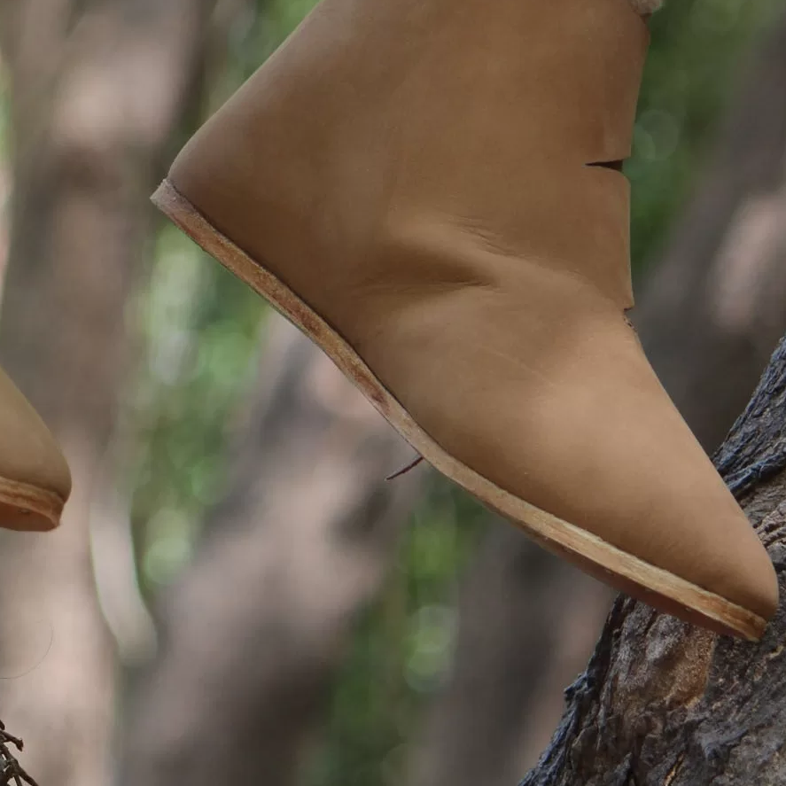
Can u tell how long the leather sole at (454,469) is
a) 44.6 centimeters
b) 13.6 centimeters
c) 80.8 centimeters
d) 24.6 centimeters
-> d
